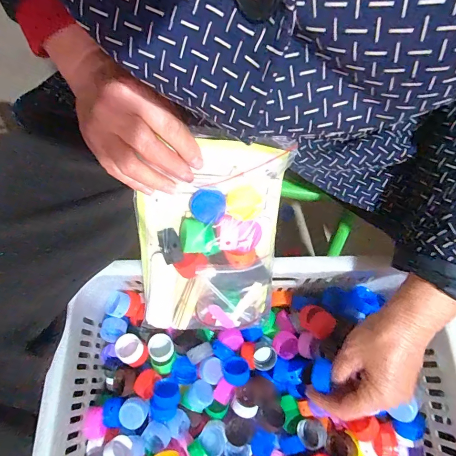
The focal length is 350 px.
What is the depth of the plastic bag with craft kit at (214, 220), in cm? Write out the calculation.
Edge pixels: (214, 134), (214, 329)
Physical span ≈ 19.5 cm
Span in the image = 329 - 134 = 195 px
Distance = focal length · physical span / span in the image = 350 · 19.5 / 195 = 35.0 cm
